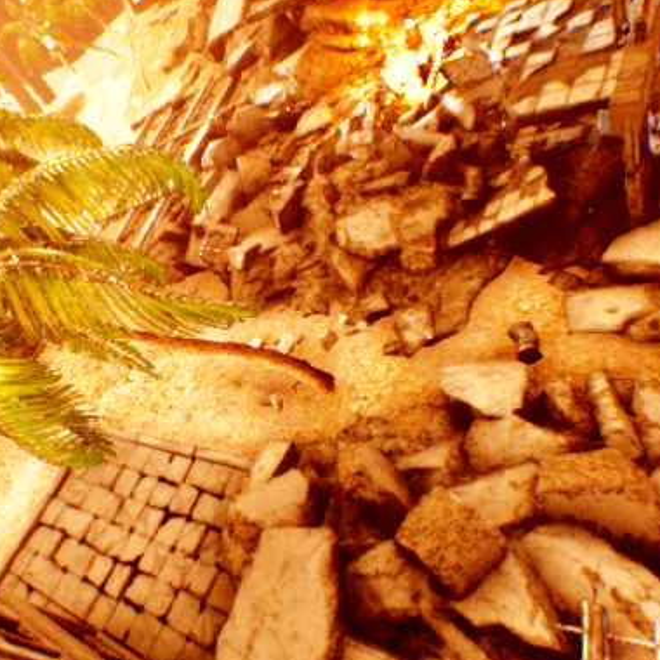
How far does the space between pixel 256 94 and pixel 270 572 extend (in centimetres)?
2250

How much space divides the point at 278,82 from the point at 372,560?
22.4 metres

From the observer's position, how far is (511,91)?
13395mm

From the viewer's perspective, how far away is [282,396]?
51.8 ft

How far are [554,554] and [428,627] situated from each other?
2.28 metres

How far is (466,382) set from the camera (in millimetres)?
12704

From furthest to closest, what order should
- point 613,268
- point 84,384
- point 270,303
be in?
point 84,384
point 270,303
point 613,268

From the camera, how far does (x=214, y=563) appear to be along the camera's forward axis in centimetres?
1285

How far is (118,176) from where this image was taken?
933 cm

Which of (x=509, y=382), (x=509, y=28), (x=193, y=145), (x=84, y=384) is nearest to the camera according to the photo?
(x=509, y=382)

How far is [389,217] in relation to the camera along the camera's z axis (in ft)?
55.0

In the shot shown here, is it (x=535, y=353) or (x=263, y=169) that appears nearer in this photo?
(x=535, y=353)

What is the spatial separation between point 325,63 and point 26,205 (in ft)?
64.3

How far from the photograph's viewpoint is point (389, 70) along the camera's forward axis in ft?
78.3

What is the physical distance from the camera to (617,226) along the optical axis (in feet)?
47.5

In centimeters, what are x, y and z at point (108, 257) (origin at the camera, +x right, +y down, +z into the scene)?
(-429, -138, 1026)

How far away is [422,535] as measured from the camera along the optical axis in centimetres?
896

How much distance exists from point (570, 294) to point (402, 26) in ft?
56.7

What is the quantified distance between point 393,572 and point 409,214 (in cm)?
1036

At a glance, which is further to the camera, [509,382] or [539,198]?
[539,198]

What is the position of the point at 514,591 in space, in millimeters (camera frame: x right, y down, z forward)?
(2629, 3841, 8414)

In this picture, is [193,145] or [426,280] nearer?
[426,280]

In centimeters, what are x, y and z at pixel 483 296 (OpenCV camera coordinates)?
(377, -80, 1508)
